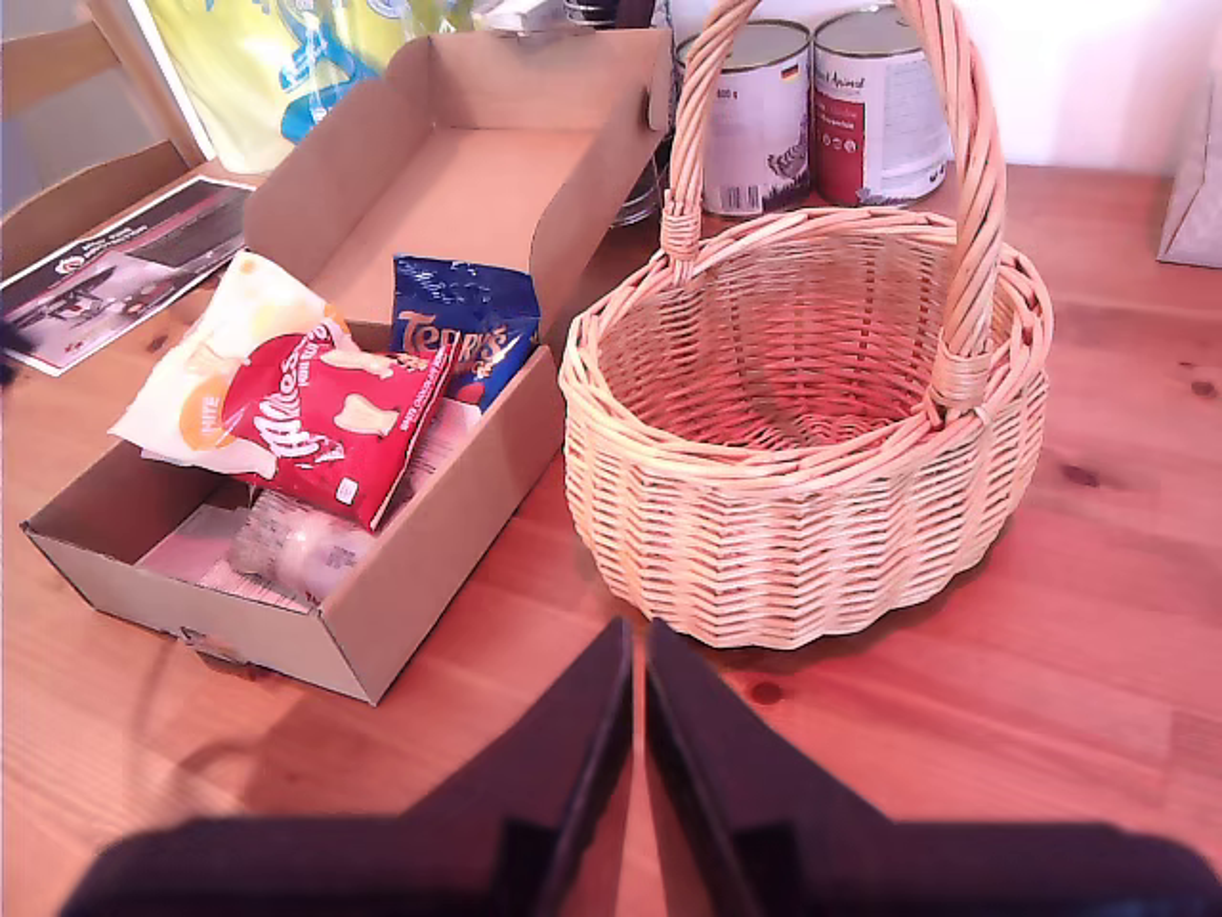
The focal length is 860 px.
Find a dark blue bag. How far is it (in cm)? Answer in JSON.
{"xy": [463, 331], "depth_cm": 50.0}
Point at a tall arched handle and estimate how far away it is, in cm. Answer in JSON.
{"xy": [969, 249], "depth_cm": 27.2}
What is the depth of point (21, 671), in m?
0.45
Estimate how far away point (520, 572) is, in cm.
45.1
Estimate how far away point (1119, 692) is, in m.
0.35
